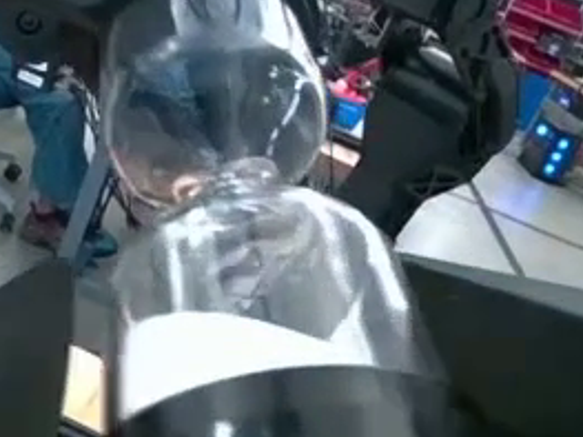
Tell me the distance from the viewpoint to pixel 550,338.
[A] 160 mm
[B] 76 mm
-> B
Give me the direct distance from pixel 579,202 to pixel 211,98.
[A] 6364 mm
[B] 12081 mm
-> A
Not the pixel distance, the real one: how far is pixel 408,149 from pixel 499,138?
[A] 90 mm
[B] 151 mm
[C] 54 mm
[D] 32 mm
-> C
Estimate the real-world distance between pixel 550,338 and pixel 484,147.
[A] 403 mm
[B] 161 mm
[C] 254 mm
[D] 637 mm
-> A
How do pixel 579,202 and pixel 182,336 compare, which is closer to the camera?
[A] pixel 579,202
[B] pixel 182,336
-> B
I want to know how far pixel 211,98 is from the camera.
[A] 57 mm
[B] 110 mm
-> B
